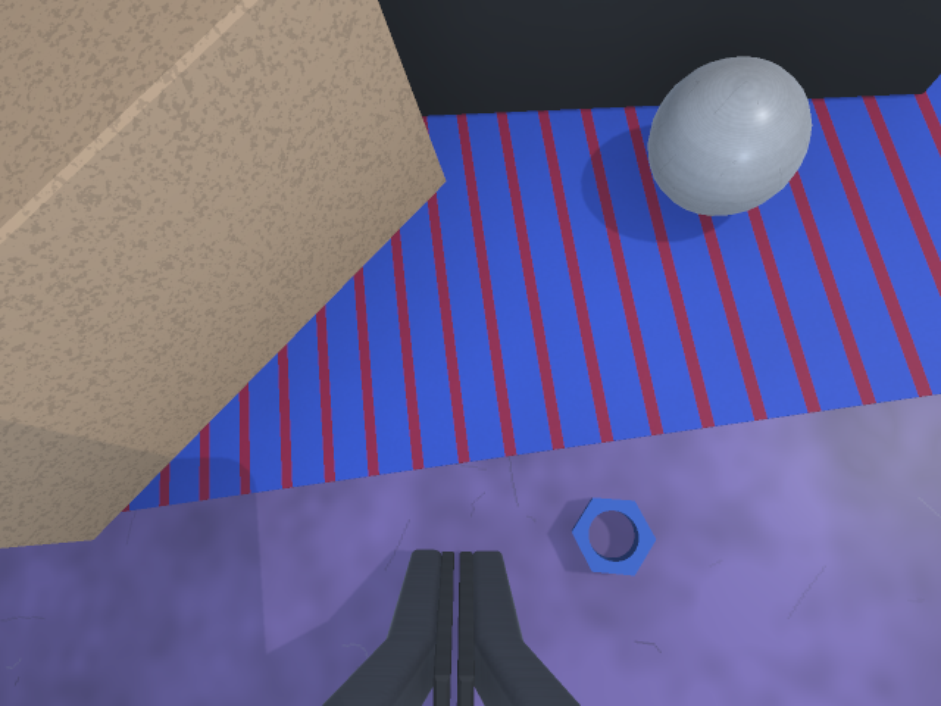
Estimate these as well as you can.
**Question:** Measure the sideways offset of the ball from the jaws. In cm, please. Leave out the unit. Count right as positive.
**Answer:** +4.7

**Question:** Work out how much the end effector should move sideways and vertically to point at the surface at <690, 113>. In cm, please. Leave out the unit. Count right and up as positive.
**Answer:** [+4.1, +8.2]

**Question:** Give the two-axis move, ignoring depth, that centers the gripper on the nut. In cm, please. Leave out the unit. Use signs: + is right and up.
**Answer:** [+3.1, +0.7]

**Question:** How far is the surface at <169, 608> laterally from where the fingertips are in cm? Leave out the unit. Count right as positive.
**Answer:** -6.1

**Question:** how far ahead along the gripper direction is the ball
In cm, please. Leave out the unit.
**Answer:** 1.3

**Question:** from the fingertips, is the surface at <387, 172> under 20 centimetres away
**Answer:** yes

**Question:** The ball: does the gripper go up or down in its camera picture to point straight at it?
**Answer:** up

